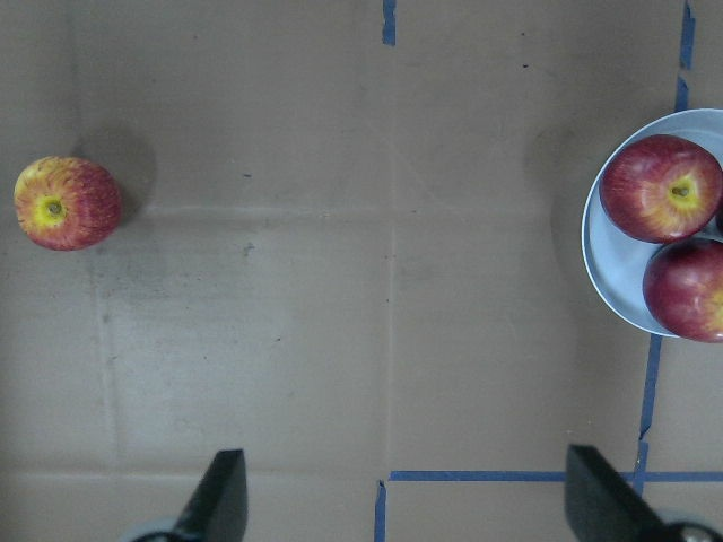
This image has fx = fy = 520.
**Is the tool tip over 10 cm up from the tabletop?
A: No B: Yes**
B

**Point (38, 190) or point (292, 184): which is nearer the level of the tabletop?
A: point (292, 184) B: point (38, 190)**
A

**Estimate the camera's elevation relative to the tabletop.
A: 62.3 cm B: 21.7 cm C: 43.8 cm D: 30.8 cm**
C

